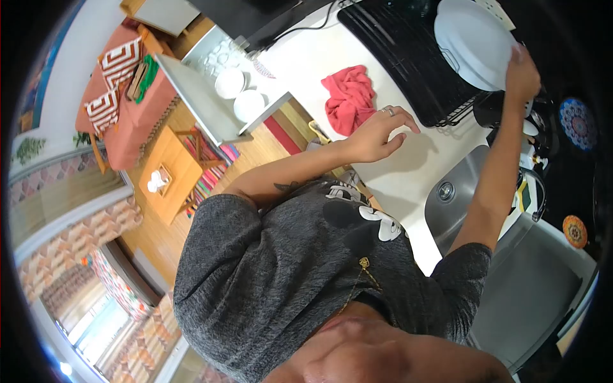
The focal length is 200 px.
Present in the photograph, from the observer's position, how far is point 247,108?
0.76m

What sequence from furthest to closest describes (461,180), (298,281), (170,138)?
(170,138)
(461,180)
(298,281)

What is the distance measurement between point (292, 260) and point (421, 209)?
19.00 inches

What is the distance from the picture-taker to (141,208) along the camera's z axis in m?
1.72

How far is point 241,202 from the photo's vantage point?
26.1 cm

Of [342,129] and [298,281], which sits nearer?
[298,281]

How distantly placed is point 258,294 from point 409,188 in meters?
0.48

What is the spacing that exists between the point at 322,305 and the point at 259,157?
4.426 ft

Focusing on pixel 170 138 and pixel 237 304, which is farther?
pixel 170 138

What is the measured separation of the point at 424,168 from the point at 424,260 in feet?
1.05

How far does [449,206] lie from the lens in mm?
724

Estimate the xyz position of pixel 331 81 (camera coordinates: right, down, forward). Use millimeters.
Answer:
(57, -279, 416)

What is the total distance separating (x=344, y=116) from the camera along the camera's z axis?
448mm

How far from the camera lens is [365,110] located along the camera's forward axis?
1.403 ft

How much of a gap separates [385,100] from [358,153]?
0.26 meters

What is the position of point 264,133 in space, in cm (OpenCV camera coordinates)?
(-32.4, -46.1, 137.5)

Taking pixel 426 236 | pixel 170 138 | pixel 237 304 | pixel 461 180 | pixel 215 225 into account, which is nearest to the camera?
pixel 237 304

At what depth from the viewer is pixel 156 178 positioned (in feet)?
3.21

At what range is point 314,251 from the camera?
0.21 metres

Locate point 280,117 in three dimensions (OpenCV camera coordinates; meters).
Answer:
(-0.201, -0.572, 1.333)

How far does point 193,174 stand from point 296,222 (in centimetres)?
106.8

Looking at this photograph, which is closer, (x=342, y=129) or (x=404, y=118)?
(x=404, y=118)

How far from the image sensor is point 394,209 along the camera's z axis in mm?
524
